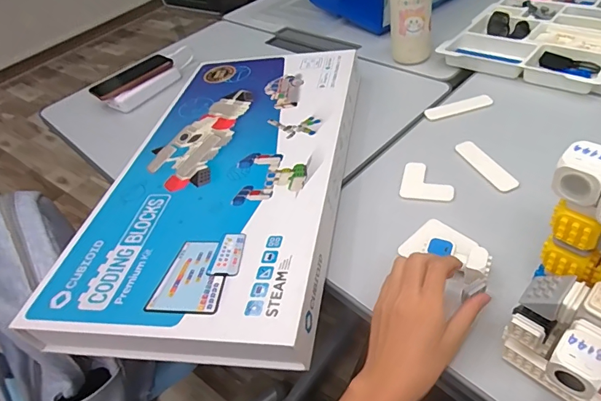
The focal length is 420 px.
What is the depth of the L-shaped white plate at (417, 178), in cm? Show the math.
Edges: (399, 189), (454, 189)
True size ≈ 7.3 cm
Size in the image = 454 - 399 = 55 px
Distance = focal length * true size / size in the image = 420 * 7.3 / 55 = 55.7 cm
